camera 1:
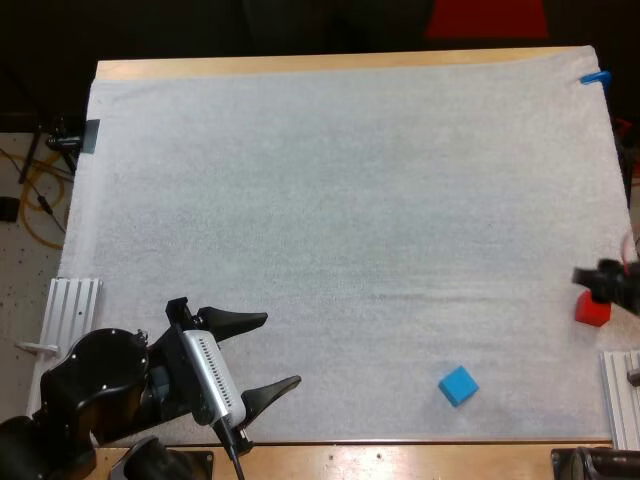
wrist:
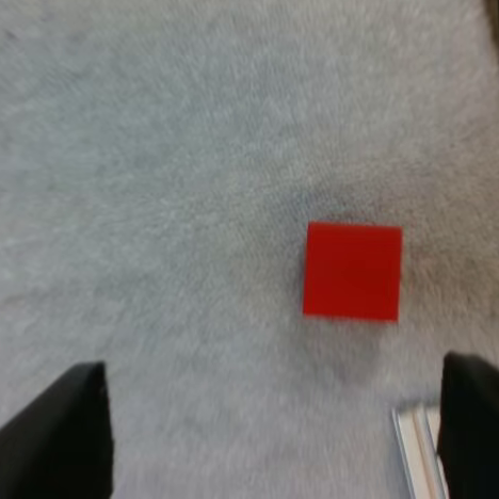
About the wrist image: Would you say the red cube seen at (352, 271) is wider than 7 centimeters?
no
